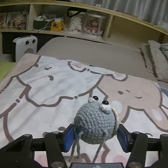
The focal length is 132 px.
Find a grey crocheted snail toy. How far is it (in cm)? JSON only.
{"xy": [95, 122], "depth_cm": 12.7}
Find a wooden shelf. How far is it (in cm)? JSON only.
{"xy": [83, 6], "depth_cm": 87.5}
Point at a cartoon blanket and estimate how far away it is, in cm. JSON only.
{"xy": [40, 91], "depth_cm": 40.4}
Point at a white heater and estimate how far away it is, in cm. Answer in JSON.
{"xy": [25, 47], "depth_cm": 88.9}
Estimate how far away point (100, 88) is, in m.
0.513
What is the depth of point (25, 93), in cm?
37.0
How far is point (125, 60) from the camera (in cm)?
89.9
